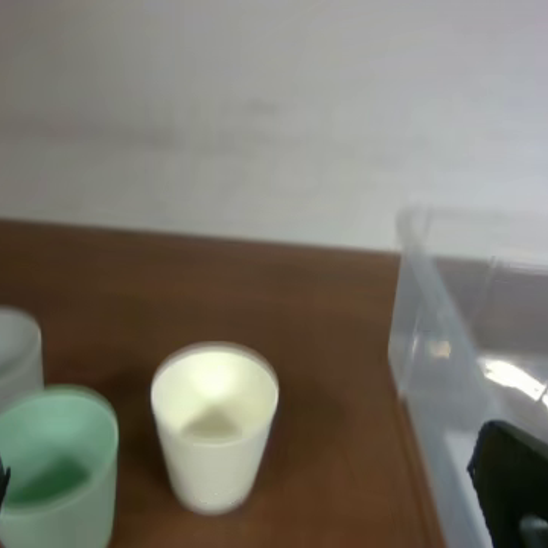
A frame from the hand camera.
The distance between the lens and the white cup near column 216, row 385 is 34.0 centimeters.
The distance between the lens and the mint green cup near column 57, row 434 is 29.8 centimeters.
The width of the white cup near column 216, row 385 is 6.4 centimeters.
